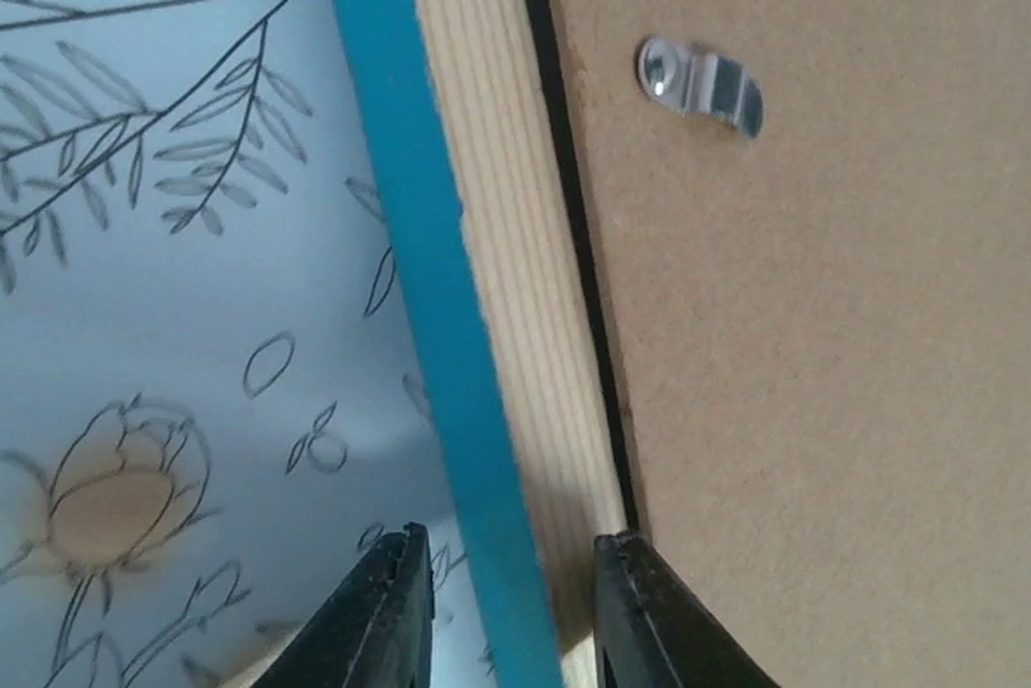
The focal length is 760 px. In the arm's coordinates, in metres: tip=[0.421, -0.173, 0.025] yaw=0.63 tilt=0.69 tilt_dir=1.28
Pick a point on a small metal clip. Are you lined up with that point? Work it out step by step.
Small metal clip: pixel (695, 81)
Where the gripper would land, going straight down: (481, 555)
Gap right in the picture ≈ 0.039 m
Gap up in the picture ≈ 0.067 m
Picture right, in the arm's axes = (cos(yaw), sin(yaw)) = (cos(0.63), sin(0.63)) = (0.808, 0.589)
Picture up, in the arm's axes = (-sin(yaw), cos(yaw)) = (-0.589, 0.808)
Move = gap right × picture right + gap up × picture up = 0.039 × (0.808, 0.589) + 0.067 × (-0.589, 0.808) = (-0.008, 0.077) m
Goal = tip + move = (0.421, -0.173) + (-0.008, 0.077) = (0.413, -0.096) m
Length of the move = √((-0.008)² + 0.077²) = 0.077 m
Lined up (within 0.02 m)? 0.077 ≥ 0.02, so no
